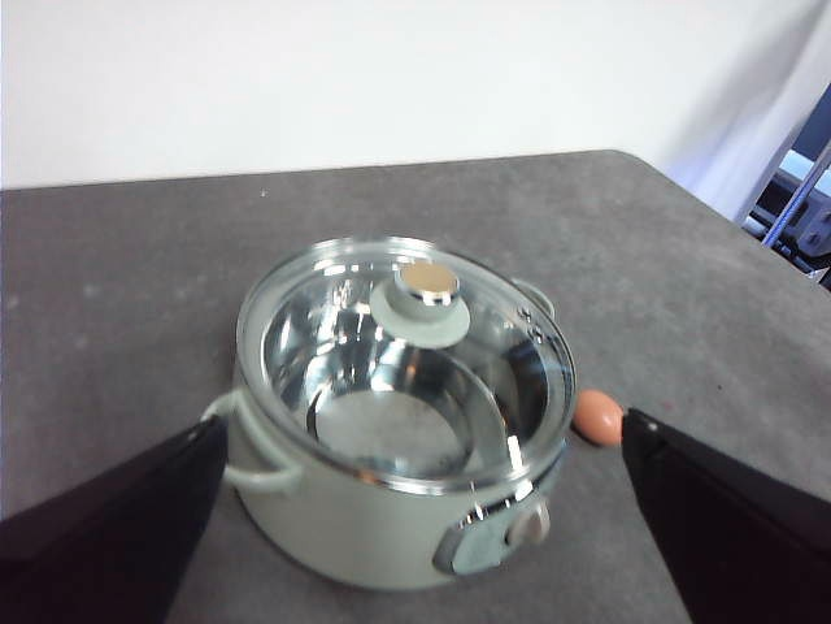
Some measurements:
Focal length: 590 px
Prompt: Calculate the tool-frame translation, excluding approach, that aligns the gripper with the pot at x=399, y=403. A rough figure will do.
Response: 2 cm left and 19 cm down

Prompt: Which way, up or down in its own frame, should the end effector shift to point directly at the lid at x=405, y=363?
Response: down

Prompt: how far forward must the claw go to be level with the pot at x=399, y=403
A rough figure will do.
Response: 34 cm

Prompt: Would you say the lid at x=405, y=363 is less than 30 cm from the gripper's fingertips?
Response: no

